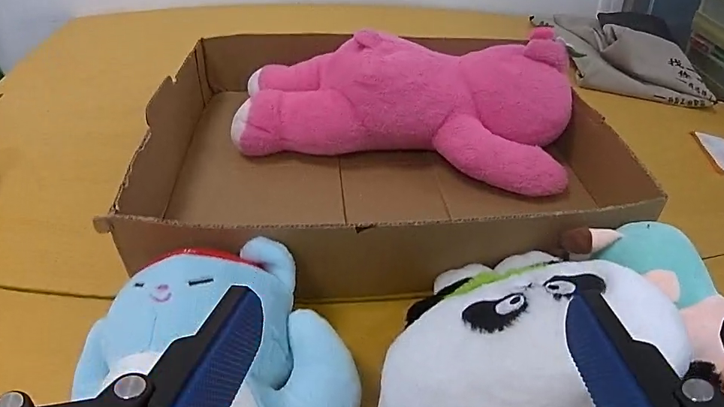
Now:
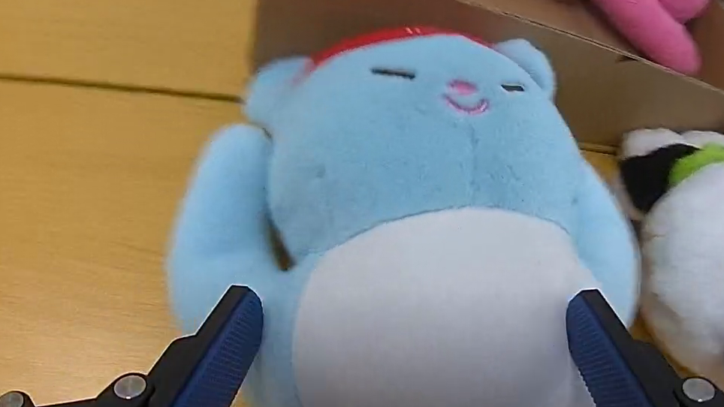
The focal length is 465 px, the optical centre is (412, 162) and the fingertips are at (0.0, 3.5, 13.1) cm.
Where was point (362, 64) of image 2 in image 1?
[133, 281]
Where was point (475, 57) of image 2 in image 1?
[192, 268]
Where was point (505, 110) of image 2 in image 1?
[184, 298]
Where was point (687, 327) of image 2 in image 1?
out of view
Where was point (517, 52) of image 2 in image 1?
[251, 249]
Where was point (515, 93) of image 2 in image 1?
[200, 284]
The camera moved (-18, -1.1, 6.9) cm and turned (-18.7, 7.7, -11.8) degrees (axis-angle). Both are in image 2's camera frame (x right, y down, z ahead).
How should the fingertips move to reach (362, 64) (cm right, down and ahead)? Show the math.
Match in image 1: (133, 281)
Lens distortion: too large to triangulate
Depth by eye ≈ 14.5 cm
Right of the camera = (x - centre x) · depth / focal length = (362 - 412) · 14.5 / 465 = -1.6 cm
Down from the camera = (y - centre y) · depth / focal length = (64 - 162) · 14.5 / 465 = -3.1 cm
From the fingertips = (right, down, depth) - fingertips = (-1.6, -3.1, 14.5) - (0.0, 3.5, 13.1) = (-1.6, -6.6, 1.4) cm
Between the fingers? no
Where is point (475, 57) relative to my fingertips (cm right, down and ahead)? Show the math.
Match in image 1: (192, 268)
Lens distortion: too large to triangulate
Depth by eye ≈ 15.0 cm
Right of the camera = (x - centre x) · depth / focal length = (475 - 412) · 15.0 / 465 = 2.0 cm
Down from the camera = (y - centre y) · depth / focal length = (57 - 162) · 15.0 / 465 = -3.4 cm
From the fingertips = (right, down, depth) - fingertips = (2.0, -3.4, 15.0) - (0.0, 3.5, 13.1) = (2.0, -6.9, 1.9) cm
Between the fingers? no
